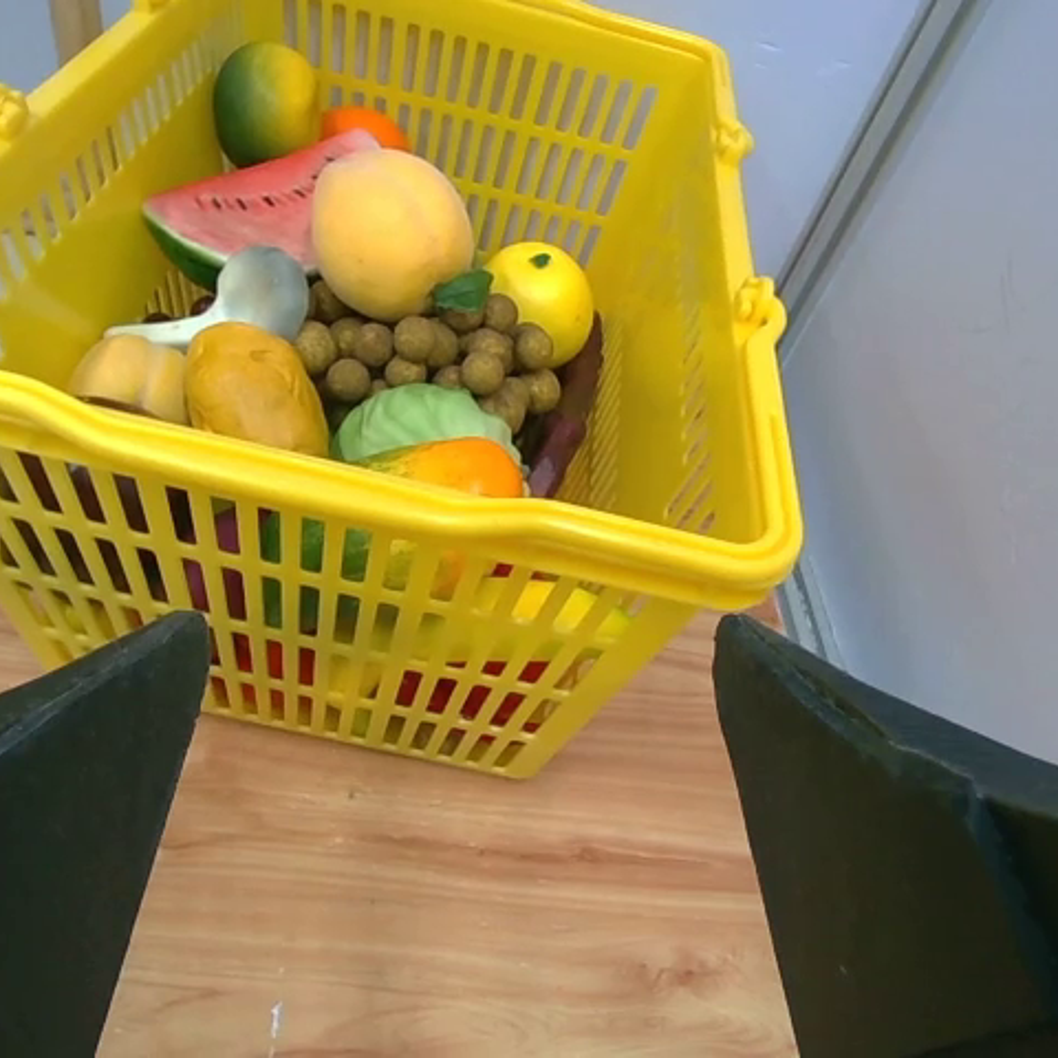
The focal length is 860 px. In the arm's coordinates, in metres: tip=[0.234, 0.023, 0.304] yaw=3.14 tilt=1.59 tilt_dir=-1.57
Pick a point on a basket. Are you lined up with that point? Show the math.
Basket: at (457, 519)
Spot straight below the gripper: (336, 1018)
Gap right in the picture ≈ 0.009 m
Gap up in the picture ≈ 0.080 m
Picture right, in the arm's axes = (cos(yaw), sin(yaw)) = (cos(3.14), sin(3.14)) = (-1.000, 0.002)
Picture up, in the arm's axes = (-sin(yaw), cos(yaw)) = (-0.002, -1.000)
Move = gap right · picture right + gap up · picture up = 0.009 · (-1.000, 0.002) + 0.080 · (-0.002, -1.000) = (-0.009, -0.080) m
Target = tip + move = (0.234, 0.023) + (-0.009, -0.080) = (0.225, -0.057) m
Length of the move = √((-0.009)² + (-0.080)²) = 0.081 m
Lined up (within 0.02 m)? 0.081 ≥ 0.02, so no
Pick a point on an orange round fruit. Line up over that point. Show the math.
Orange round fruit: at (386, 232)
Spot straight below the gripper: (336, 1018)
Gap right in the picture ≈ -0.024 m, after correcting for the viewing angle (in raw pixels, the point is right of the landing spot)
Gap up in the picture ≈ 0.284 m
Picture right, in the arm's axes = (cos(yaw), sin(yaw)) = (cos(3.14), sin(3.14)) = (-1.000, 0.002)
Picture up, in the arm's axes = (-sin(yaw), cos(yaw)) = (-0.002, -1.000)
Move = gap right · picture right + gap up · picture up = -0.024 · (-1.000, 0.002) + 0.284 · (-0.002, -1.000) = (0.023, -0.284) m
Target = tip + move = (0.234, 0.023) + (0.023, -0.284) = (0.257, -0.261) m
Length of the move = √(0.023² + (-0.284)²) = 0.285 m
Already lined up (within 0.02 m)? 0.285 ≥ 0.02, so no
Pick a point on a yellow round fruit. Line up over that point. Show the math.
Yellow round fruit: at (538, 298)
Spot straight below the gripper: (336, 1018)
Gap right in the picture ≈ 0.070 m
Gap up in the picture ≈ 0.365 m
Picture right, in the arm's axes = (cos(yaw), sin(yaw)) = (cos(3.14), sin(3.14)) = (-1.000, 0.002)
Picture up, in the arm's axes = (-sin(yaw), cos(yaw)) = (-0.002, -1.000)
Move = gap right · picture right + gap up · picture up = 0.070 · (-1.000, 0.002) + 0.365 · (-0.002, -1.000) = (-0.071, -0.365) m
Target = tip + move = (0.234, 0.023) + (-0.071, -0.365) = (0.163, -0.342) m
Length of the move = √((-0.071)² + (-0.365)²) = 0.372 m
Already lined up (within 0.02 m)? 0.372 ≥ 0.02, so no
